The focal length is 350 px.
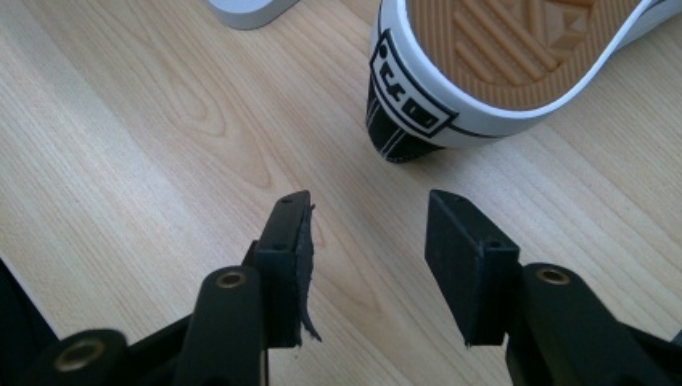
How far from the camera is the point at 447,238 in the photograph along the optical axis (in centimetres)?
8.9

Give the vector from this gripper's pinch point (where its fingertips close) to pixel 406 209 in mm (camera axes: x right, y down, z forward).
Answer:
(23, 2, 59)

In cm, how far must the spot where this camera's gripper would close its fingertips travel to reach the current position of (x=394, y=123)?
3.6

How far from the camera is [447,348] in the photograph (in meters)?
0.160

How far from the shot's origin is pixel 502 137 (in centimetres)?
11.2

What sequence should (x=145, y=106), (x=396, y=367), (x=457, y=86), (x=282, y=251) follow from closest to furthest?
(x=282, y=251), (x=457, y=86), (x=396, y=367), (x=145, y=106)

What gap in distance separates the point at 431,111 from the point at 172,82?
0.470 feet

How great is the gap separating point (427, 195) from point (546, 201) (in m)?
0.059

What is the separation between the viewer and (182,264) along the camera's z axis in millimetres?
166

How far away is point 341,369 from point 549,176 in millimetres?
138

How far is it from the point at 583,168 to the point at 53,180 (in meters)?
0.266

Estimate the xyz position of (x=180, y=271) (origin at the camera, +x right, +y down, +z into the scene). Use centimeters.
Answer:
(-7.5, 3.7, 16.5)

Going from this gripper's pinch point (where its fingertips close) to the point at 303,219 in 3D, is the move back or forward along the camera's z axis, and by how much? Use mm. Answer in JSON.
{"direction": "back", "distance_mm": 22}

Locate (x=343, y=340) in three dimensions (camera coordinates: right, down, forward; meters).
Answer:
(0.001, 0.068, 0.160)

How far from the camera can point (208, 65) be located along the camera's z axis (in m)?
0.185

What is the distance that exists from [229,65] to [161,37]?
0.134 feet

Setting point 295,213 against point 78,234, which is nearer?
point 295,213

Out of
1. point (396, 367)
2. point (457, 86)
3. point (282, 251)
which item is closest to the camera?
point (282, 251)

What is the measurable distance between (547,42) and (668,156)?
127mm

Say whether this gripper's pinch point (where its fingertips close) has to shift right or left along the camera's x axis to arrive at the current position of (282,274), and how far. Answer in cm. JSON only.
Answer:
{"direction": "left", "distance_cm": 2.1}

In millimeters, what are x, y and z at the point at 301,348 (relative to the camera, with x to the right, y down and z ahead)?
(-18, 71, 159)

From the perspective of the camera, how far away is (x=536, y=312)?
61 millimetres

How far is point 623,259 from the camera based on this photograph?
167 mm

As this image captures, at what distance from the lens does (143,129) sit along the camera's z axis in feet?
0.583

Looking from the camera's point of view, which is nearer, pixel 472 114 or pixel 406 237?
pixel 472 114

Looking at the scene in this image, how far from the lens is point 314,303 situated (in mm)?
163

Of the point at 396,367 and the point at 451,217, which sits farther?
the point at 396,367
